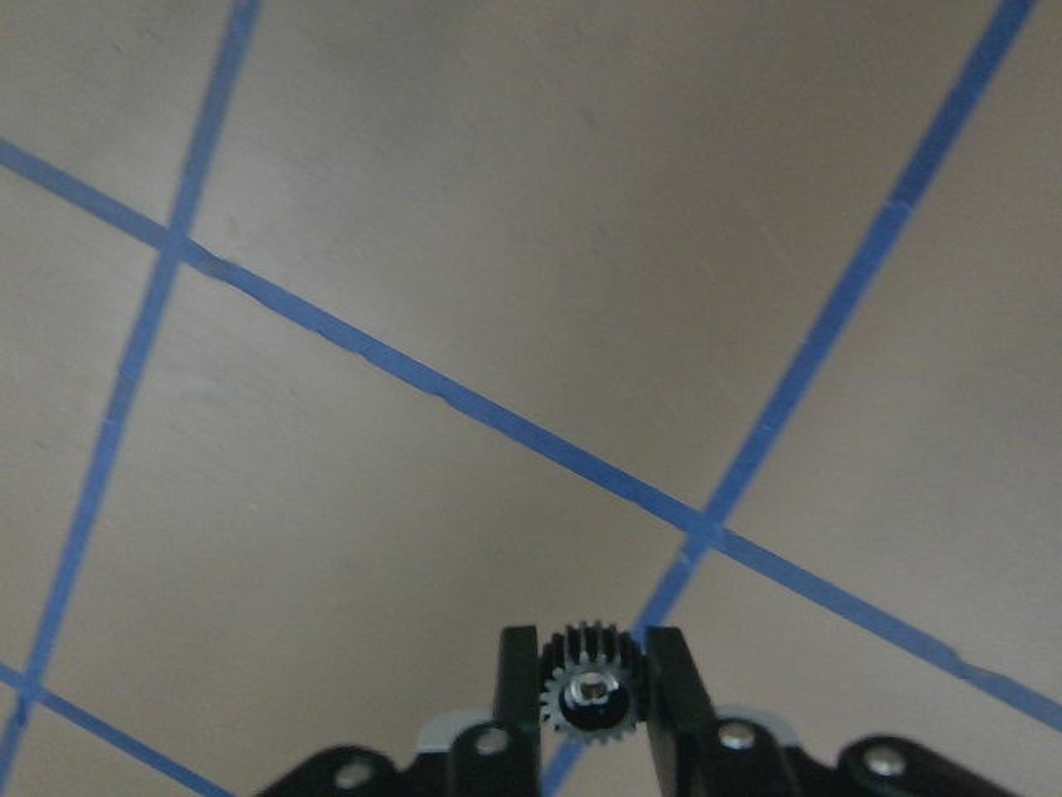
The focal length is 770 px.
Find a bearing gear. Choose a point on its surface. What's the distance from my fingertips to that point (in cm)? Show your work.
Where the fingertips would meet: pixel (591, 676), depth ≈ 16.0 cm
Bearing gear: pixel (591, 663), depth ≈ 14.2 cm
Ahead = object depth - fingertip depth = 14.2 - 16.0 = -1.8 cm
Right of the fingertips ≈ -0.1 cm
Down from the fingertips ≈ -0.9 cm
Straight-line distance = √(ahead² + right² + down²) = √((-1.8)² + (-0.1)² + (-0.9)²) = 2.0 cm
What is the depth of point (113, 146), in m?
0.305
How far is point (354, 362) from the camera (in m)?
0.311
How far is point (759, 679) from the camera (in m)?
0.315
